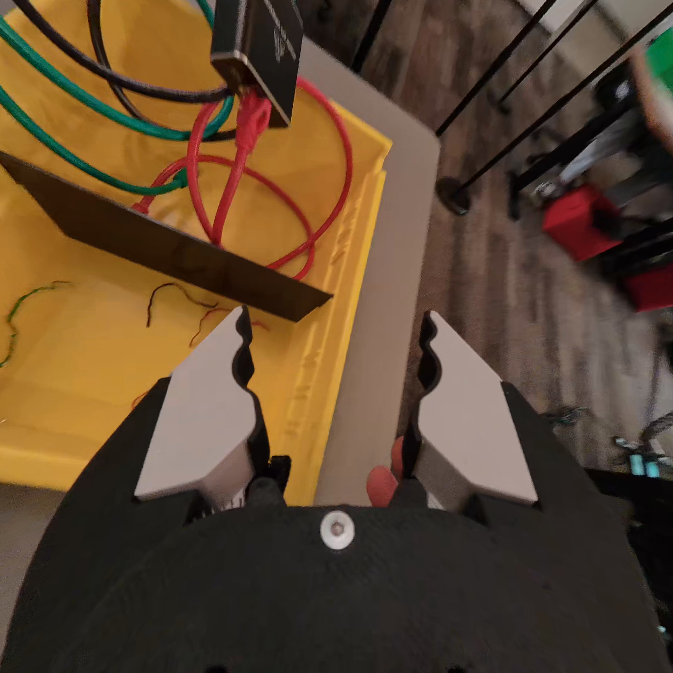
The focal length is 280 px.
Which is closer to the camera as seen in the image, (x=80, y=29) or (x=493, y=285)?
(x=80, y=29)

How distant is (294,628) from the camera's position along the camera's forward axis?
39 mm

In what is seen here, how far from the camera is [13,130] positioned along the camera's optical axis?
0.508 feet

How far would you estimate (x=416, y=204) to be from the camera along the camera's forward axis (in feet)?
1.28

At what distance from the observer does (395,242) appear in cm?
35.5

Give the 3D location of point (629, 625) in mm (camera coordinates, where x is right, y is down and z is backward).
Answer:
(45, 44, -43)

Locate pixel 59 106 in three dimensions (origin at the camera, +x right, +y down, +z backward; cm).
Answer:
(-17.1, -14.2, -17.5)

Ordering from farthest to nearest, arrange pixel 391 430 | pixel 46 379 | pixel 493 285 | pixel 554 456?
1. pixel 493 285
2. pixel 391 430
3. pixel 46 379
4. pixel 554 456

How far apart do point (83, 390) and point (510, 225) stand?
225.9 centimetres

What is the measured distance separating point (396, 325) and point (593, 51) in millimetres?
5721

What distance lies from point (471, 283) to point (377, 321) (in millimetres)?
1427

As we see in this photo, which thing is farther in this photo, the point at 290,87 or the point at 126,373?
the point at 126,373

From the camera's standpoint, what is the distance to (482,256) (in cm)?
163.8

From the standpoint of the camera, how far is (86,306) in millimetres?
206

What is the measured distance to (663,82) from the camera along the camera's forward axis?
1.36 metres

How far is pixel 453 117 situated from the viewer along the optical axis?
125.6 cm

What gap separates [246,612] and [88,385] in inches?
8.67

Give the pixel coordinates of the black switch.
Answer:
(258, 54)
